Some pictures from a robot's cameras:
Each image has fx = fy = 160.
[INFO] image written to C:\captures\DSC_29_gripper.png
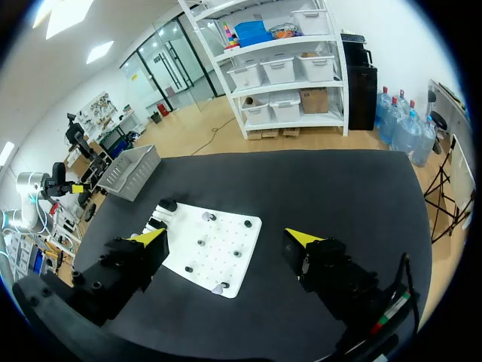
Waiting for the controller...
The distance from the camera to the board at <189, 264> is 27 centimetres.
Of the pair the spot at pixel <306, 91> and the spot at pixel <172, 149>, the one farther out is the spot at pixel <172, 149>.
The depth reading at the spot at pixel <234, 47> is 107 centimetres.
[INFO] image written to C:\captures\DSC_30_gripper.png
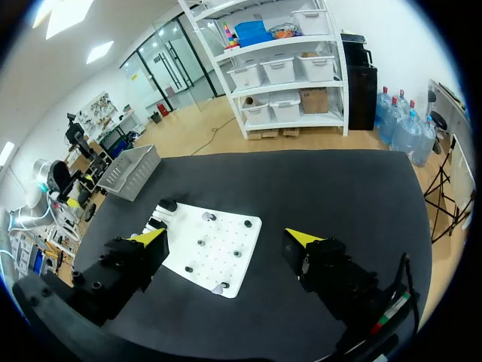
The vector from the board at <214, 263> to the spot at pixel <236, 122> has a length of 218 centimetres.
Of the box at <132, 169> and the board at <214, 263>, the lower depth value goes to the board.
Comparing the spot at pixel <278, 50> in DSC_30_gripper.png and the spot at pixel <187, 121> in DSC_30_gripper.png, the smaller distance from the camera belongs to the spot at pixel <278, 50> in DSC_30_gripper.png.
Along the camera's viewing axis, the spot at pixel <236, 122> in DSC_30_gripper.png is 222 centimetres out.
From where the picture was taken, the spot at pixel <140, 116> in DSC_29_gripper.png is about 396 centimetres away.
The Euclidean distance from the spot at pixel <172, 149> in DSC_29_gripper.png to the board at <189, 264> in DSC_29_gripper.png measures 239 centimetres.
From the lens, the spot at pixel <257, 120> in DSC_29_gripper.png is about 165 centimetres away.
